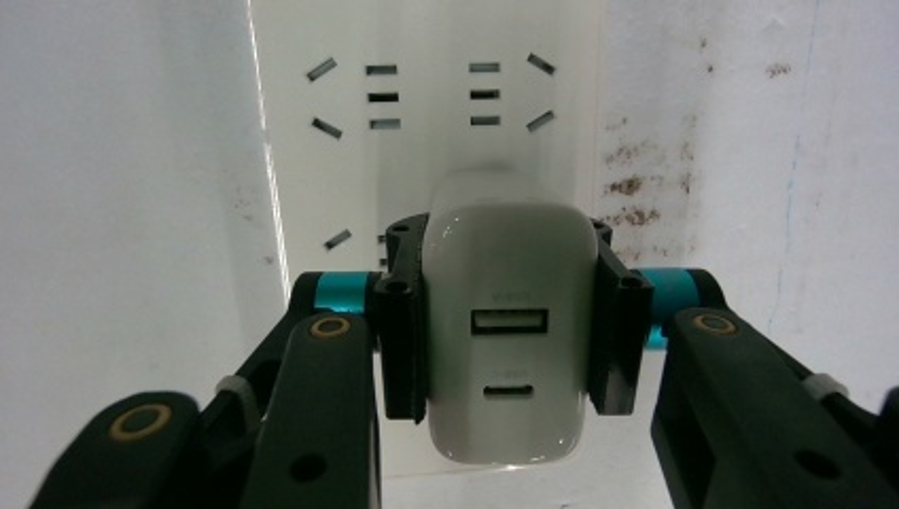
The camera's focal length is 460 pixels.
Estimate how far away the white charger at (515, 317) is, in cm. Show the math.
Physical size ≈ 2.8 cm
Opposite edges: (429, 317), (590, 317)
Apparent size = 590 − 429 = 161 px
Distance from the camera = focal length × physical size ÷ apparent size = 460 × 2.8 ÷ 161 = 8.0 cm
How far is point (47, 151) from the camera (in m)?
0.136
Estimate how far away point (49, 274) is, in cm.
14.5
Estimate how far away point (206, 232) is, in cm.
14.6
